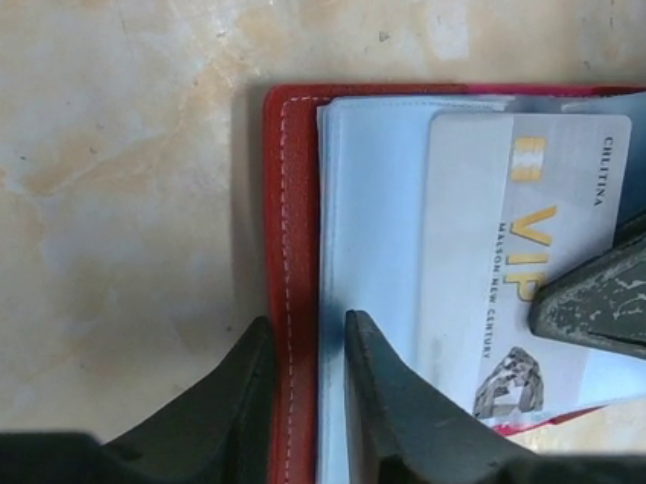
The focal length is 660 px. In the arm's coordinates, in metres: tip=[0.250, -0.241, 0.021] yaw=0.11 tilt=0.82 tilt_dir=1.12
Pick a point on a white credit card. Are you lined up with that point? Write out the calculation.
White credit card: pixel (523, 169)
Where the gripper would land if it went straight down: (308, 325)
Error right in the picture: about 0.059 m
Error up in the picture: about 0.034 m
Picture right, in the arm's axes = (cos(yaw), sin(yaw)) = (cos(0.11), sin(0.11)) = (0.994, 0.110)
Picture up, in the arm's axes = (-sin(yaw), cos(yaw)) = (-0.110, 0.994)
Move = error right * picture right + error up * picture up = 0.059 * (0.994, 0.110) + 0.034 * (-0.110, 0.994) = (0.055, 0.040) m
New position = tip + move = (0.250, -0.241) + (0.055, 0.040) = (0.305, -0.201) m
Distance to move = sqrt(0.055^2 + 0.040^2) = 0.068 m
Lined up (within 0.02 m)? 0.068 >= 0.02, so no
